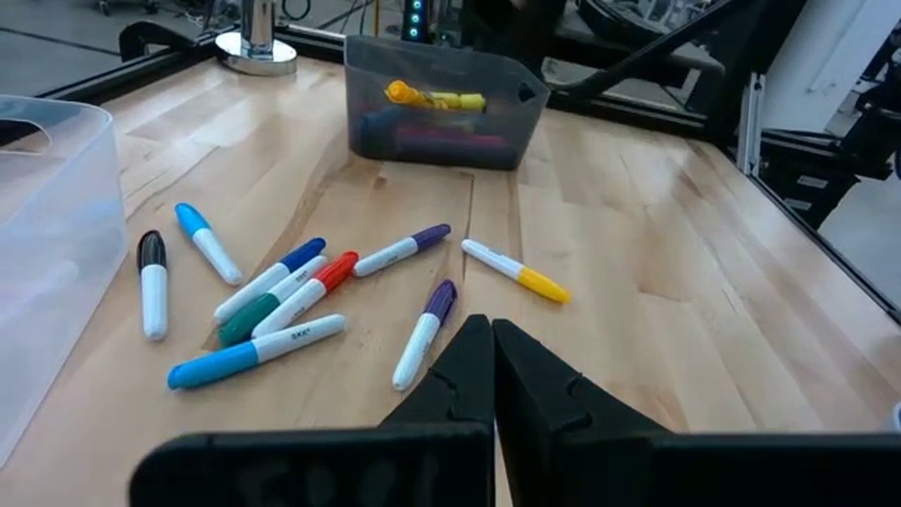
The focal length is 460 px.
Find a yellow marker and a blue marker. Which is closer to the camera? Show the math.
Yellow marker: at (530, 279), depth ≈ 26.6 cm
Blue marker: at (279, 268), depth ≈ 23.0 cm
Depths: 23.0 < 26.6
Closer to the camera: blue marker
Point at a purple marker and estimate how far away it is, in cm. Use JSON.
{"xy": [427, 238], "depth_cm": 28.5}
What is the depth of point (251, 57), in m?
0.490
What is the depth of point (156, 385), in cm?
17.8
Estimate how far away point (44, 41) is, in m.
2.071
